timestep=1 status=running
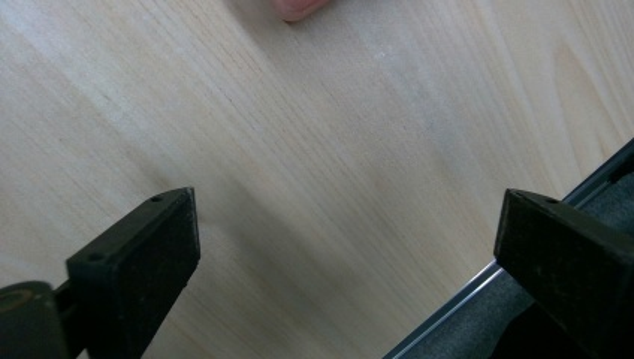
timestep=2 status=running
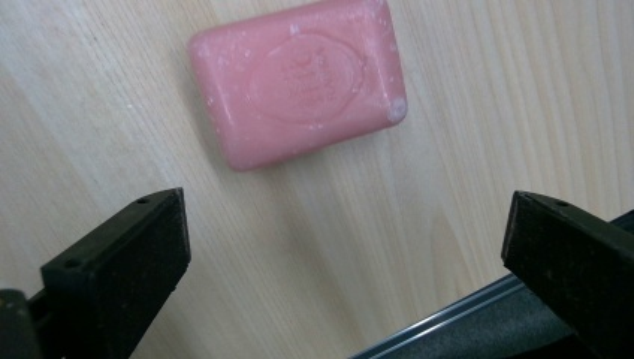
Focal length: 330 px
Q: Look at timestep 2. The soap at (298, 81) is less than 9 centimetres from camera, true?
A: no
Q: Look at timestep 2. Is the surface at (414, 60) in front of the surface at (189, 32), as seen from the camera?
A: no
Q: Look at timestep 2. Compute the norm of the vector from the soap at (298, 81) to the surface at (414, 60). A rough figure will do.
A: 7 centimetres or so.
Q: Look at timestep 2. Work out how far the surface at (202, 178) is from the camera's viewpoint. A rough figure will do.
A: It's roughly 15 centimetres from the lens.
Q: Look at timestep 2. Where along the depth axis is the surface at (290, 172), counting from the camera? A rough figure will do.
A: Looks like 15 centimetres.
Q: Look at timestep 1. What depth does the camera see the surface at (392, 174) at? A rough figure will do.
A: The camera is 12 centimetres from the surface at (392, 174).
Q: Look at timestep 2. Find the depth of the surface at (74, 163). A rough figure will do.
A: Depth: 14 centimetres.
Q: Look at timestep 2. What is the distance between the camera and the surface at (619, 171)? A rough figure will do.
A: Somewhere near 19 centimetres.
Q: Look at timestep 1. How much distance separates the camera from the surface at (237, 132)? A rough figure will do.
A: Maybe 11 centimetres.
